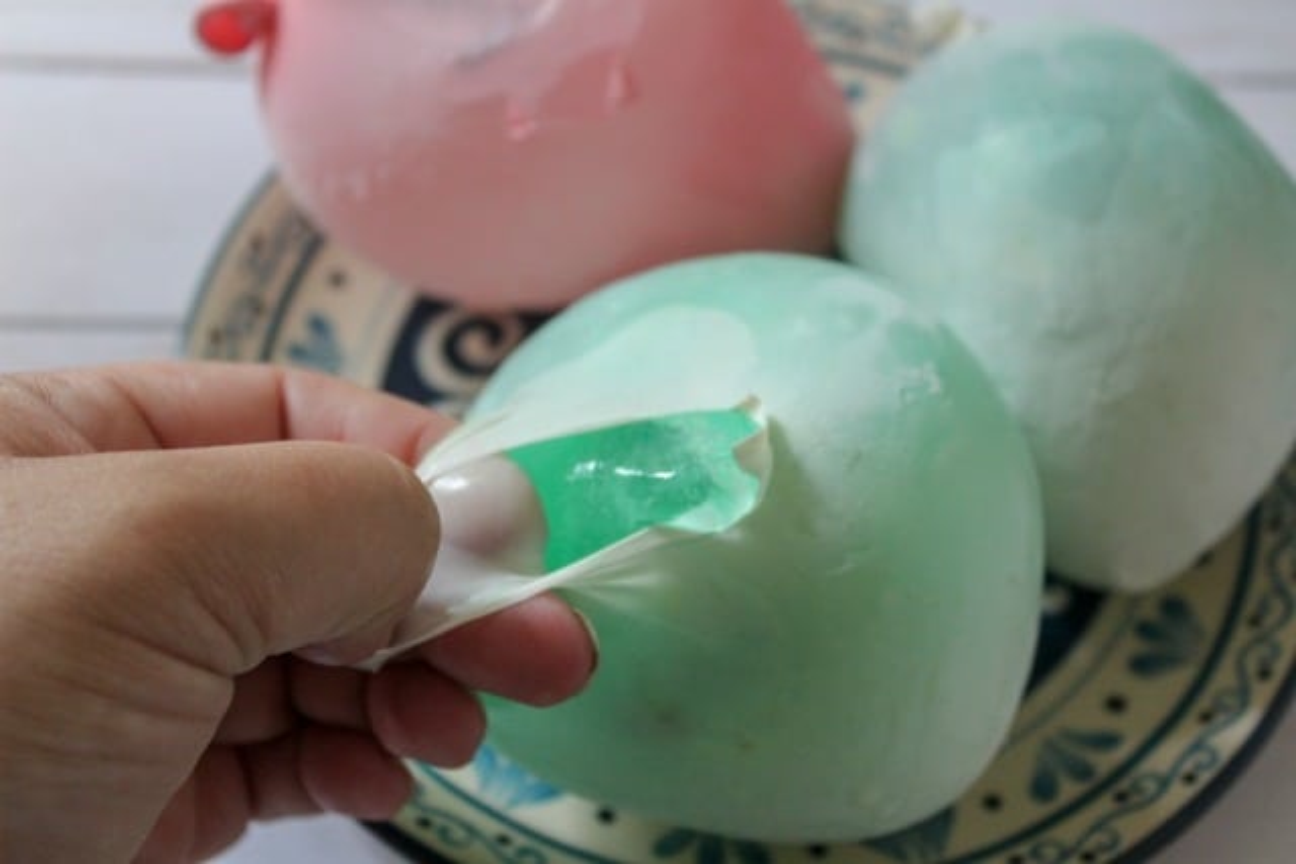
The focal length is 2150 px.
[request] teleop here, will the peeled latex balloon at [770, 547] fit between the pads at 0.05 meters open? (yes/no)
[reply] No
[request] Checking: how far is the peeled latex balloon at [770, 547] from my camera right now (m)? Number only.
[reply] 0.306
